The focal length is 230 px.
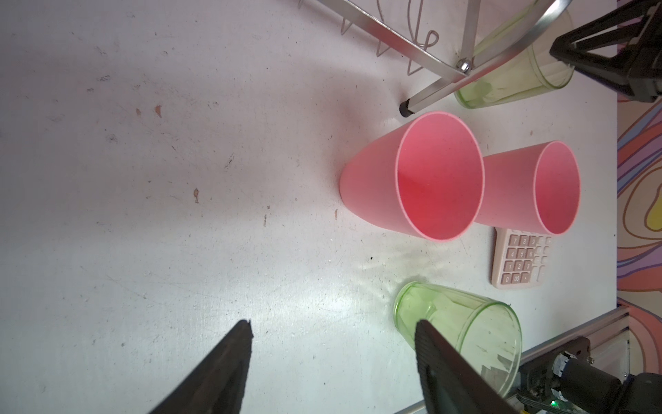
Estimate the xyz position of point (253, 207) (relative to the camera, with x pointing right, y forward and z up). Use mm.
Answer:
(-69, 202, -3)

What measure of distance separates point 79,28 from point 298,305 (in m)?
0.252

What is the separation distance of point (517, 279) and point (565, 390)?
20.3 centimetres

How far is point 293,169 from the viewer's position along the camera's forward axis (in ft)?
0.706

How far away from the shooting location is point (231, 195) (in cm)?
19.4

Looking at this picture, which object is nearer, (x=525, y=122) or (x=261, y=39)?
(x=261, y=39)

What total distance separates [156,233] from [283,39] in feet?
0.609

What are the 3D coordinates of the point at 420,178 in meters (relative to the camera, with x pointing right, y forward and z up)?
(0.080, 0.213, 0.021)

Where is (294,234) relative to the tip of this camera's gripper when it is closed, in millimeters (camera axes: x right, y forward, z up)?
(-35, 122, 24)

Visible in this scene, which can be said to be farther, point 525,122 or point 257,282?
point 525,122

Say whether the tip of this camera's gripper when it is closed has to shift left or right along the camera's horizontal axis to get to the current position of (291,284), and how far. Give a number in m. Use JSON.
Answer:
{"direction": "left", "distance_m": 0.038}

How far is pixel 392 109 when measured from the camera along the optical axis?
25.9 cm

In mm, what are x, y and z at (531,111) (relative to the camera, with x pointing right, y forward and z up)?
(314, 365, 137)

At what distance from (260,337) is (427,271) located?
0.198 m

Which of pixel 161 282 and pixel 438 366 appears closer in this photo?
pixel 438 366

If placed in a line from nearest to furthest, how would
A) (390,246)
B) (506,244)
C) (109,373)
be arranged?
(109,373) < (390,246) < (506,244)

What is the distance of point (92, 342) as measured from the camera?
0.527 feet

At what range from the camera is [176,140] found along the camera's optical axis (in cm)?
17.9

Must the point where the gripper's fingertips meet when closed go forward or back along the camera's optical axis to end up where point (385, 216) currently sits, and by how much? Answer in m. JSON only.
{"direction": "forward", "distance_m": 0.067}

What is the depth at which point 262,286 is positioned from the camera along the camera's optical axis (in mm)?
205

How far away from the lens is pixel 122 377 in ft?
0.549

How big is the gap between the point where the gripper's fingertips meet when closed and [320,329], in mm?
148

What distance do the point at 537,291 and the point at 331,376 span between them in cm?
36.6

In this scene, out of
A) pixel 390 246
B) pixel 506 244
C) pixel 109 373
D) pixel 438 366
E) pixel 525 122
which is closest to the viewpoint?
pixel 438 366

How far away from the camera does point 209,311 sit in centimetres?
18.9

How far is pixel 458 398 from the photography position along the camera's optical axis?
0.064 meters

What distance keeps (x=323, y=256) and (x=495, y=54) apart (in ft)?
0.677
